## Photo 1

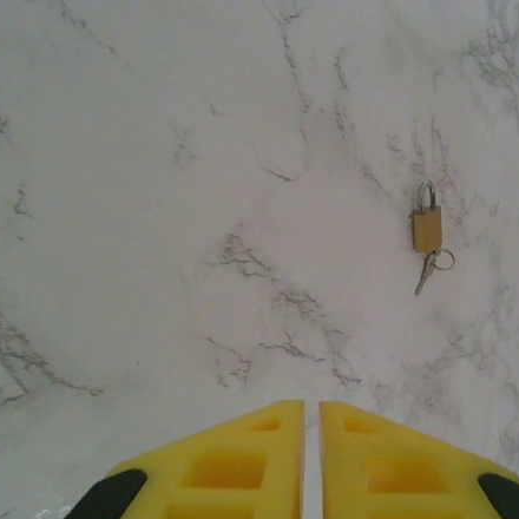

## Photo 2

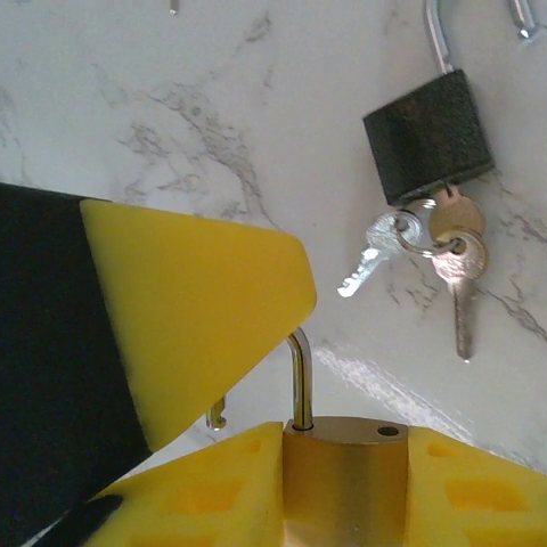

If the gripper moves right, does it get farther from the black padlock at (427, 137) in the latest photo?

no

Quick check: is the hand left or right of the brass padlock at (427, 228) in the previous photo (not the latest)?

left

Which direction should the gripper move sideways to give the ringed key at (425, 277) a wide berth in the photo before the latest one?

left

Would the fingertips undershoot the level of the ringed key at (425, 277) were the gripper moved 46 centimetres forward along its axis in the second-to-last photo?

no

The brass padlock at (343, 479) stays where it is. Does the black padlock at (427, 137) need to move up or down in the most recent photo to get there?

down

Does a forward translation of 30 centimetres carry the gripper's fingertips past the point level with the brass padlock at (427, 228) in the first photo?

yes

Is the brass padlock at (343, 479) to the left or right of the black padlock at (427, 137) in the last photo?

left

